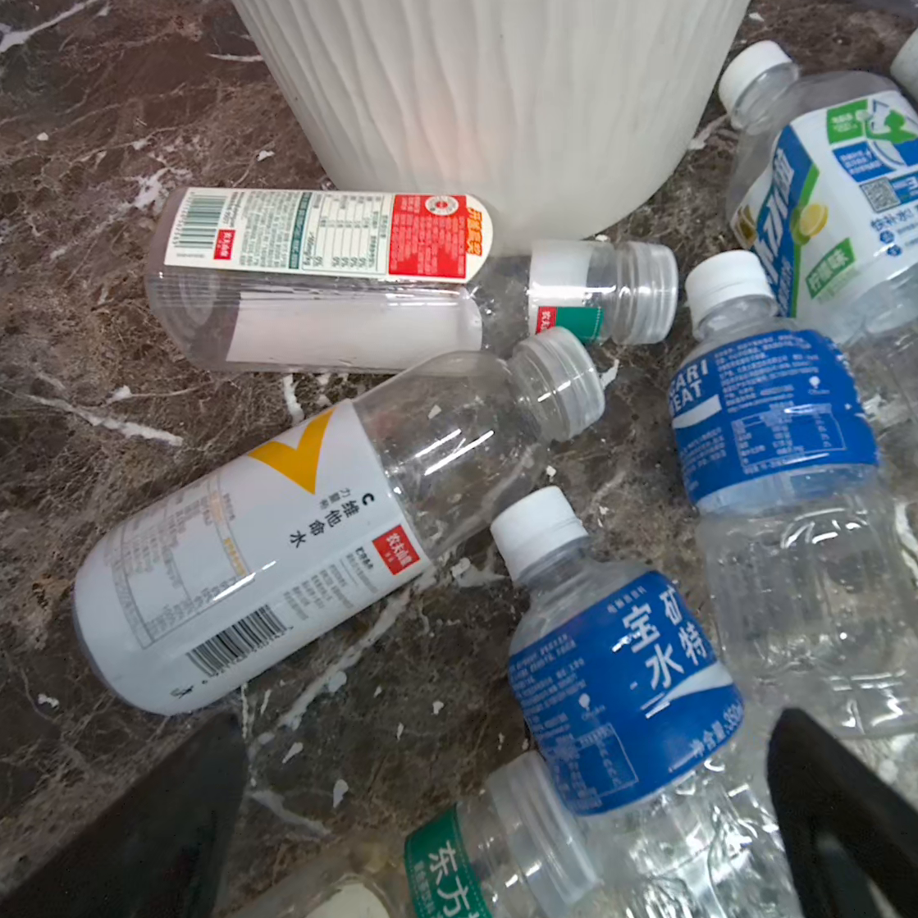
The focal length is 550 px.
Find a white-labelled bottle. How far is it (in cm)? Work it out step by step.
Location: (251, 559)
Opposite edges: (89, 657), (590, 361)
Size in pixels = sqrt((590 - 89)^2 + (657 - 361)^2) = 582 px
Actual size ≈ 18.3 cm
Depth = focal length * actual size / size in pixels = 550 * 18.3 / 582 = 17.3 cm
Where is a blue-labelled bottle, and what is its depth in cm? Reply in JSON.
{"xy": [809, 582], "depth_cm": 16.8}
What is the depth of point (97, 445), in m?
0.259
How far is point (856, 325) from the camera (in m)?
0.209
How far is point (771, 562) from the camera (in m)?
0.175
